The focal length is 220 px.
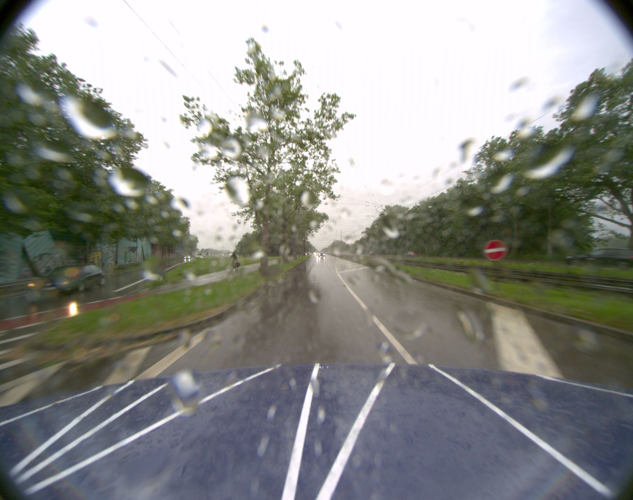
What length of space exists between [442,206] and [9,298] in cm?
5863

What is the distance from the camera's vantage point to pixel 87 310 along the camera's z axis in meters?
8.01

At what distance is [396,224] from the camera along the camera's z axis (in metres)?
74.0

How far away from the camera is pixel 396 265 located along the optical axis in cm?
1588

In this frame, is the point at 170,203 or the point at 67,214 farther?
the point at 170,203

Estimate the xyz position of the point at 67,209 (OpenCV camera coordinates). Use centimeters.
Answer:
(-1983, -343, 1759)

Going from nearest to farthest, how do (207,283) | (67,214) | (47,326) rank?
(47,326) < (207,283) < (67,214)

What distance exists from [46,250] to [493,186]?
48534 millimetres

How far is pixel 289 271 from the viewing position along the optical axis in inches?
724

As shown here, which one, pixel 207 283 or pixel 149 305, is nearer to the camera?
pixel 149 305

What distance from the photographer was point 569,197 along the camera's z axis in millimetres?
27512

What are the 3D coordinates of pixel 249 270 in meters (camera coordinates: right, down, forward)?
(-6.68, 1.80, 21.83)

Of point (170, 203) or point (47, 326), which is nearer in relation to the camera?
point (47, 326)

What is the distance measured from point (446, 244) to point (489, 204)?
11027mm

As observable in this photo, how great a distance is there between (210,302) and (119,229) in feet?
77.9

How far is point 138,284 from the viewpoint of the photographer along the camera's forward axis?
48.8 feet

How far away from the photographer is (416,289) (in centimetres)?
1083

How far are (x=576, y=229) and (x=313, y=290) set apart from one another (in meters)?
38.1

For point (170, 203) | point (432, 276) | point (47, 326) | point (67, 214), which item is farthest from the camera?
point (170, 203)

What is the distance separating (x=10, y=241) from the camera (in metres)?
13.8

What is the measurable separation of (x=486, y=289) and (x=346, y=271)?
10498mm

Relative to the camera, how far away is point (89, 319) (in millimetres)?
6226

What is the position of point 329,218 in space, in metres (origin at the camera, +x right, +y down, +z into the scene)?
(3.02, -8.90, 57.98)
